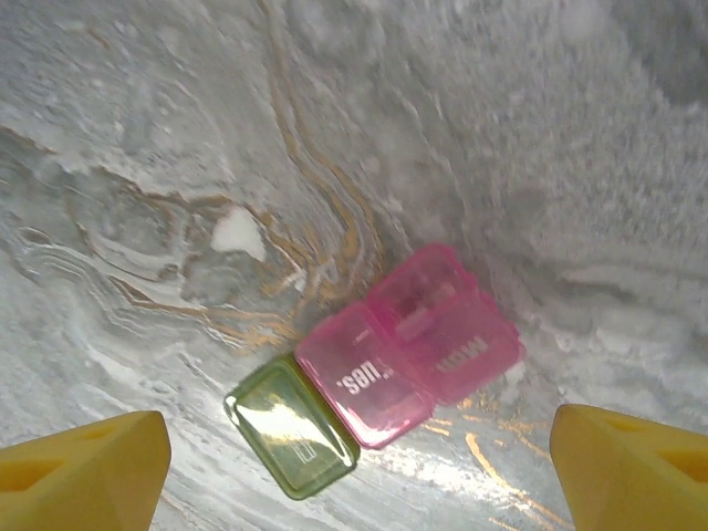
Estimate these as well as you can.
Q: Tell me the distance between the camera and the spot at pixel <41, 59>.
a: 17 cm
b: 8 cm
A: a
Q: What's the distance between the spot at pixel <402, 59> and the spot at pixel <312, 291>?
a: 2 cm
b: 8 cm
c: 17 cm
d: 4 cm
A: b
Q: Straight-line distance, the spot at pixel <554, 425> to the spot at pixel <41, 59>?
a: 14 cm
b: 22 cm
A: b
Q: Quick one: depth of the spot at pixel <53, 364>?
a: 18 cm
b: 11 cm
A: a
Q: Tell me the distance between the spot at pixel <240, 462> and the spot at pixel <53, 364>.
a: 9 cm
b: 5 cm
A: a
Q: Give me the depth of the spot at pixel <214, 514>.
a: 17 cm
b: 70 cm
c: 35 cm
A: a
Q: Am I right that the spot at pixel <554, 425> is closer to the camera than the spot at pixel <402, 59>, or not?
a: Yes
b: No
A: a
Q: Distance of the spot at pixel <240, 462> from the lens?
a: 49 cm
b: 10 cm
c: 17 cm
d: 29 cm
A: c
